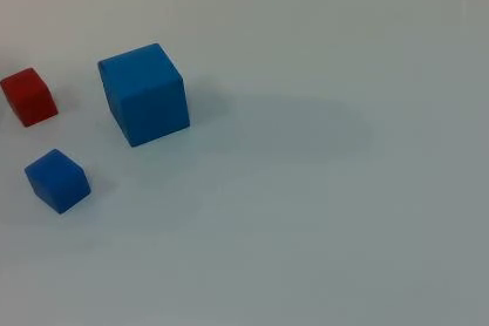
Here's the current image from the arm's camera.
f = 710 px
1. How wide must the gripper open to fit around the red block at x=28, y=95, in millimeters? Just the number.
30
